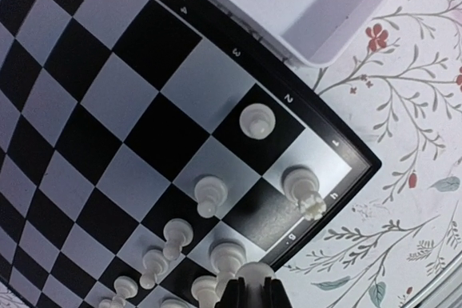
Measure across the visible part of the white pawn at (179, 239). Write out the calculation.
Real size ~ 1.4 cm
Endpoints: (165, 239), (192, 239)
Apparent size = 192 - 165 = 27 px
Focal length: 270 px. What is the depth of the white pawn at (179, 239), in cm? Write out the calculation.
Distance = focal length * real size / apparent size = 270 * 1.4 / 27 = 14.0 cm
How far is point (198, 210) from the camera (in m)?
0.128
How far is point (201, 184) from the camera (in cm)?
12.7
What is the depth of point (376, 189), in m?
0.155
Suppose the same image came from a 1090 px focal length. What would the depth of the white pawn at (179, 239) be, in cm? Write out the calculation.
Distance = focal length * real size / apparent size = 1090 * 1.4 / 27 = 56.5 cm
